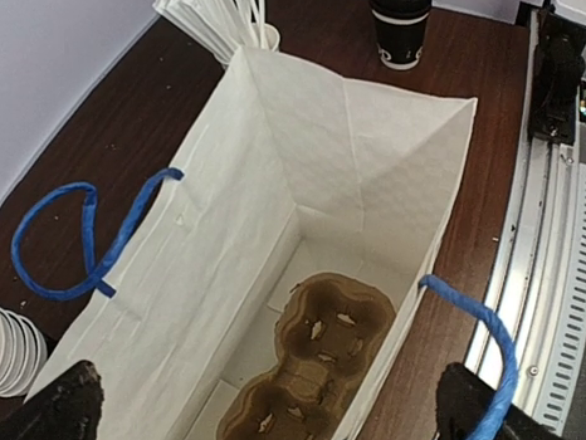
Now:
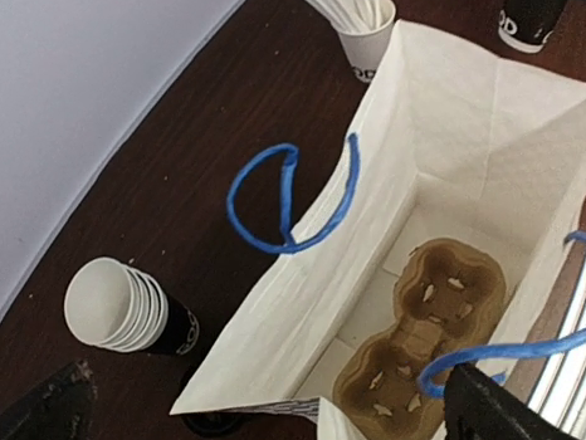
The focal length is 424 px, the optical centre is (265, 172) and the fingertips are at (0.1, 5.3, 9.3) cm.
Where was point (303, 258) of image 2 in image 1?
[127, 301]
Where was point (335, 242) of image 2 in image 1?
[179, 281]
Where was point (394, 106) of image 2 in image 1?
[245, 136]
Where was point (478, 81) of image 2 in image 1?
[329, 104]
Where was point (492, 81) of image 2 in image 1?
[342, 103]
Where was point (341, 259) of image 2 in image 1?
[203, 299]
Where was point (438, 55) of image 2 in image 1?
[286, 80]
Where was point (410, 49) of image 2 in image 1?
[258, 75]
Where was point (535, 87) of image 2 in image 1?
[390, 107]
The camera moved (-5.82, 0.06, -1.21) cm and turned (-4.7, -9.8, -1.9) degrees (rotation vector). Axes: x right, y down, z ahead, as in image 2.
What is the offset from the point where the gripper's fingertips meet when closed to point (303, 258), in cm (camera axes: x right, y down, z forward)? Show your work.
Match in image 1: (127, 301)
Lens distortion: too large to triangulate
Estimated depth ≈ 23.4 cm
Right of the camera ≈ 2.2 cm
Down from the camera ≈ 4.9 cm
From the fingertips = (right, down, depth) − fingertips = (2.2, 4.9, 23.4) − (0.1, 5.3, 9.3) = (2.1, -0.4, 14.1) cm
Between the fingers? no
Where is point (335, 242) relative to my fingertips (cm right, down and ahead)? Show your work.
Match in image 1: (179, 281)
Lens distortion: small
With the camera's turn undone = (179, 281) rotated by (4.7, 9.8, 1.9) degrees = (251, 241)
Shift in x = 251 − 335 = -84 px
Pixels from centre = 251 − 265 = -14 px
Depth = (focal length × move right − pixels from centre × move ahead) ÷ shift = (424 × (-5.82) − (-14) × (-1.21)) ÷ (-84) = (-2467.68 − 16.94) ÷ (-84) = -2484.62 ÷ (-84) = 29.6 cm
Right of the camera = (x − centre x) × depth ÷ focal length = (335 − 265) × 29.6 ÷ 424 = 4.9 cm
Down from the camera = (y − centre y) × depth ÷ focal length = (242 − 172) × 29.6 ÷ 424 = 4.9 cm
From the fingertips = (right, down, depth) − fingertips = (4.9, 4.9, 29.6) − (0.1, 5.3, 9.3) = (4.8, -0.4, 20.3) cm
Between the fingers? no
